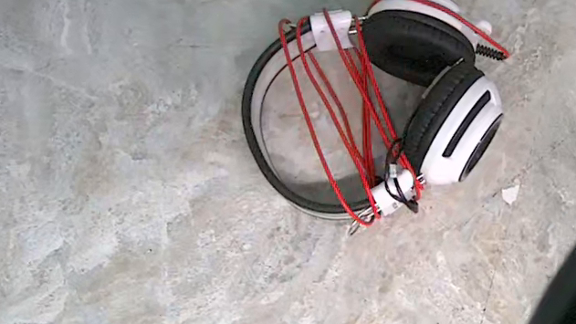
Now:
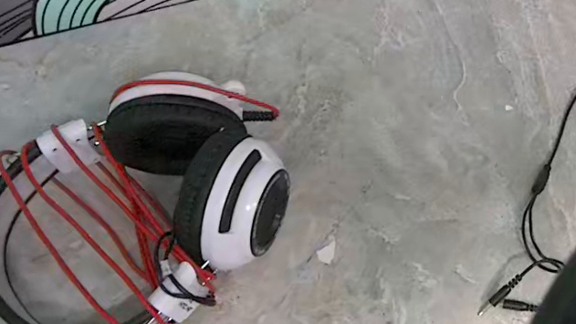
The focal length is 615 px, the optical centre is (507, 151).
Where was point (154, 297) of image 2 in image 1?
[376, 190]
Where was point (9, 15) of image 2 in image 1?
out of view
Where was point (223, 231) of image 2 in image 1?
[445, 155]
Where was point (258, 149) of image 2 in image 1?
[490, 90]
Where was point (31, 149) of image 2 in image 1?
[304, 23]
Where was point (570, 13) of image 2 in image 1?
out of view
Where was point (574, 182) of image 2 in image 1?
out of view
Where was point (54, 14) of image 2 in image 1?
out of view
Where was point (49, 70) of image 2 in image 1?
out of view
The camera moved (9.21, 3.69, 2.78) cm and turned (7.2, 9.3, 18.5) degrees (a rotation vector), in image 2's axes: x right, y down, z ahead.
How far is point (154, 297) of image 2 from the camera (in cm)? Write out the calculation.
In image 1: (376, 190)
Lens distortion: small, but non-square pixels can throw off triangulation
Depth by eye: about 43.2 cm
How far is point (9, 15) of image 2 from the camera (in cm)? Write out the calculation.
In image 1: out of view, so can't triangulate
Depth by eye: about 57.1 cm
